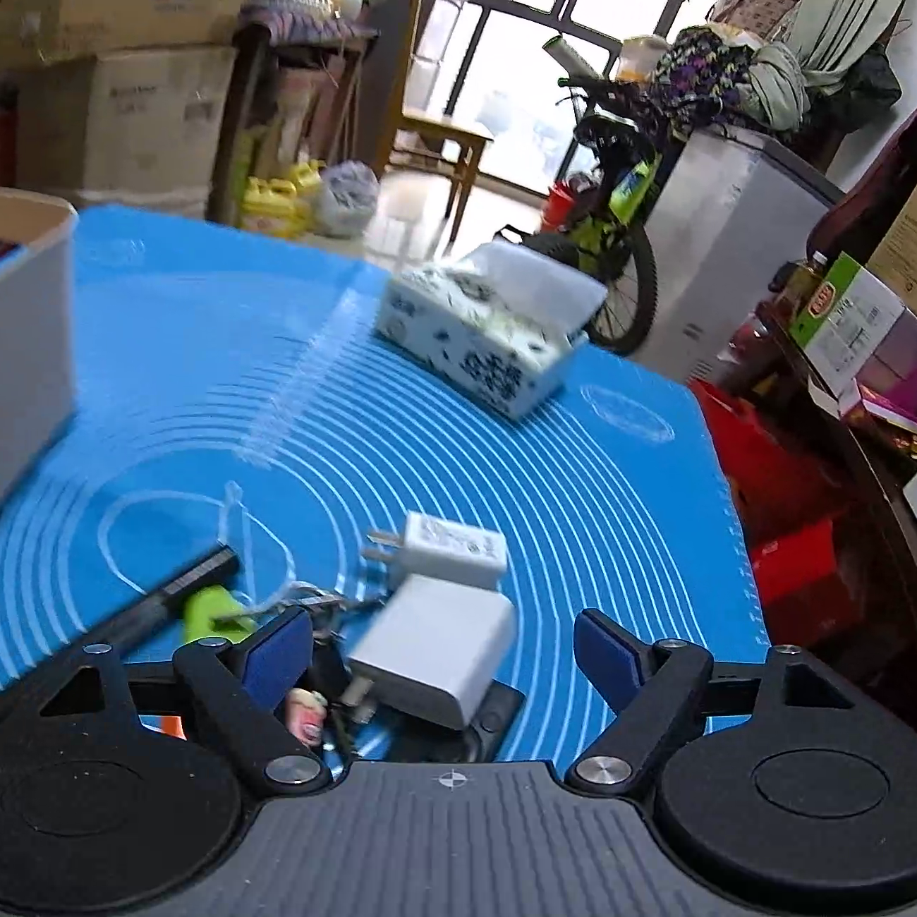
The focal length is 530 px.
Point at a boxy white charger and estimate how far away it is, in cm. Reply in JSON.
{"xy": [440, 549], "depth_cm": 21.9}
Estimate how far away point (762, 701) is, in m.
0.069
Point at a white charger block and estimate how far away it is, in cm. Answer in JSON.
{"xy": [432, 651], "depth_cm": 18.4}
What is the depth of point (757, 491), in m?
0.835
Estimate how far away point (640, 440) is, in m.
0.395
